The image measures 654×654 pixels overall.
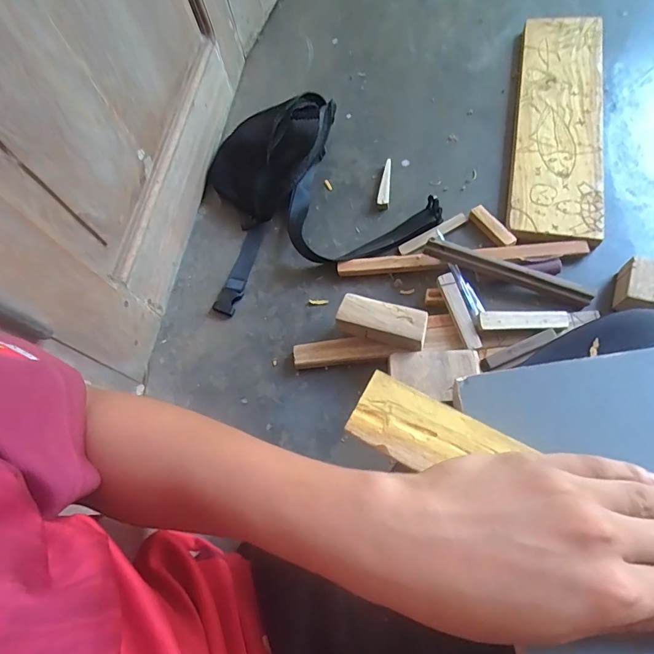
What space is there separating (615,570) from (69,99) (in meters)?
0.545

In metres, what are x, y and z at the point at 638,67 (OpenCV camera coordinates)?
(0.516, -0.430, 0.705)

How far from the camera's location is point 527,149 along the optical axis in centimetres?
61.3

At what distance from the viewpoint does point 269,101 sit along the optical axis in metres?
0.722

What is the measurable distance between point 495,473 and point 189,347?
44.6 cm

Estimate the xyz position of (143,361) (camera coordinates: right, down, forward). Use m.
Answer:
(-0.230, 0.043, 0.533)

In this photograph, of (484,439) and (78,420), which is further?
(78,420)

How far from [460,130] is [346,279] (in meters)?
0.319

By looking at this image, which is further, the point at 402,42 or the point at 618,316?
the point at 402,42

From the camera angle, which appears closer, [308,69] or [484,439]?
[484,439]

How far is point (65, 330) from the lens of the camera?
0.401 meters

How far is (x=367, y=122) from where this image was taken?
27.29 inches

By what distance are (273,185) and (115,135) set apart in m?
0.214

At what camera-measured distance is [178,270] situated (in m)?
0.599

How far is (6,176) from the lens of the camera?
34.9 cm

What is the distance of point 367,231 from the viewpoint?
59.9 centimetres

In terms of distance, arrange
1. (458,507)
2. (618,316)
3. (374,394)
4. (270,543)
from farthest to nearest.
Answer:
(618,316)
(374,394)
(270,543)
(458,507)

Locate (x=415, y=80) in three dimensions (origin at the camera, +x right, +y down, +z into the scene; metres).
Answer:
(0.152, -0.423, 0.729)

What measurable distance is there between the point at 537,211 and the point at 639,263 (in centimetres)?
13.4

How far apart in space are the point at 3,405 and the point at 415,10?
0.950m

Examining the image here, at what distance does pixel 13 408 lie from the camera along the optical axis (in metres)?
0.213

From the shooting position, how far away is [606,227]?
0.577 m

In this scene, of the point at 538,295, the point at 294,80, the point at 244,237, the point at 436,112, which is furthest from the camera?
the point at 294,80
